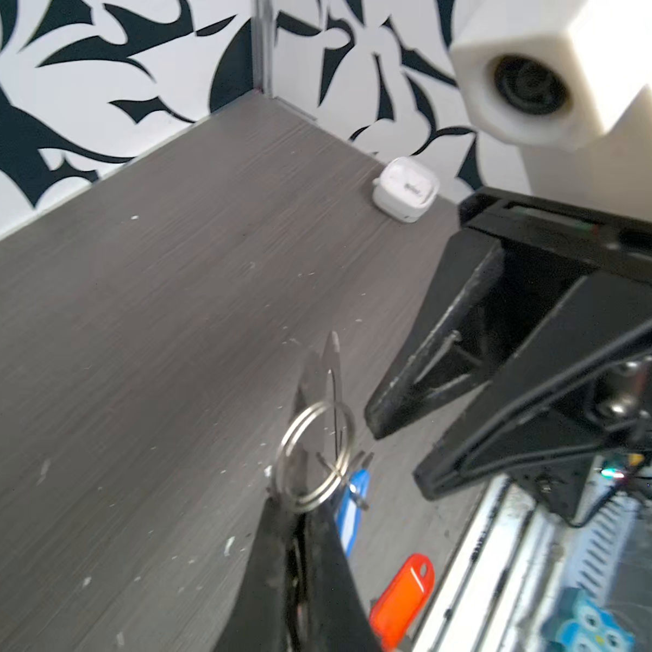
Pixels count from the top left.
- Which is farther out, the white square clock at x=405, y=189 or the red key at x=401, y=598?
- the white square clock
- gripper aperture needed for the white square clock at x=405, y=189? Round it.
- 10 centimeters
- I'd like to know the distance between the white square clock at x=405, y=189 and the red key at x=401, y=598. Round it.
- 51 centimeters
